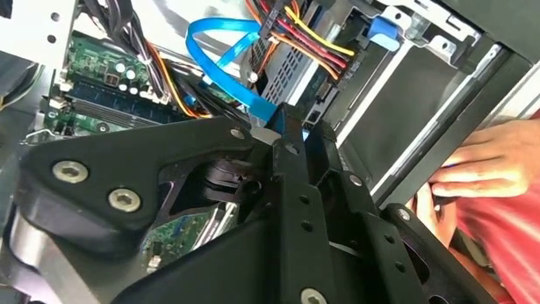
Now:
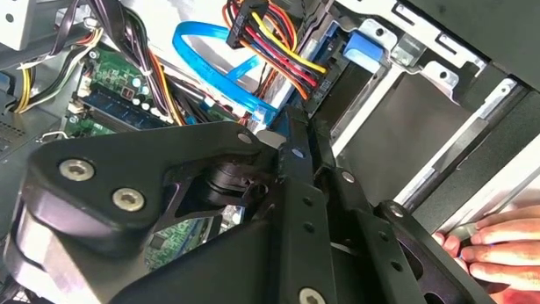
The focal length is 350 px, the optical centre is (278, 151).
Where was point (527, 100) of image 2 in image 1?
[510, 61]
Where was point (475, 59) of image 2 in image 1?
[473, 32]
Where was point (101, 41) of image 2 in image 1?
[75, 30]
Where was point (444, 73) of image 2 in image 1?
[445, 44]
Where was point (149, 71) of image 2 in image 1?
[149, 60]
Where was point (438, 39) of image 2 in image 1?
[448, 20]
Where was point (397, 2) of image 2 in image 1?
out of view
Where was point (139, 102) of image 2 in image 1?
[126, 87]
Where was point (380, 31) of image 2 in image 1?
[398, 15]
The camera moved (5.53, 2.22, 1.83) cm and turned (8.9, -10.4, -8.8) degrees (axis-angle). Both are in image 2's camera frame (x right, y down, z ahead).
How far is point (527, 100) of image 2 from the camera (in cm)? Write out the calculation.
Same point in image 1: (510, 61)
Lens distortion: small
Without the rotation = (510, 61) rotated by (-8.9, 10.4, 8.8) degrees = (617, 154)
Parallax in x = 617 - 527 = 90 px
Pixels from centre = 617 - 278 = 339 px
Depth = (focal length · move right - pixels from centre · move ahead) / parallax = (350 · 5.53 - 339 · 1.83) / 90 = (1935.5 - 620.37) / 90 = 1315.13 / 90 = 14.6 cm
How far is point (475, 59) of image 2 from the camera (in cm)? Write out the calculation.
Same point in image 1: (473, 32)
Lens distortion: small
Without the rotation = (473, 32) rotated by (-8.9, 10.4, 8.8) degrees = (571, 117)
Parallax in x = 571 - 475 = 96 px
Pixels from centre = 571 - 278 = 293 px
Depth = (focal length · move right - pixels from centre · move ahead) / parallax = (350 · 5.53 - 293 · 1.83) / 96 = (1935.5 - 536.19) / 96 = 1399.31 / 96 = 14.6 cm
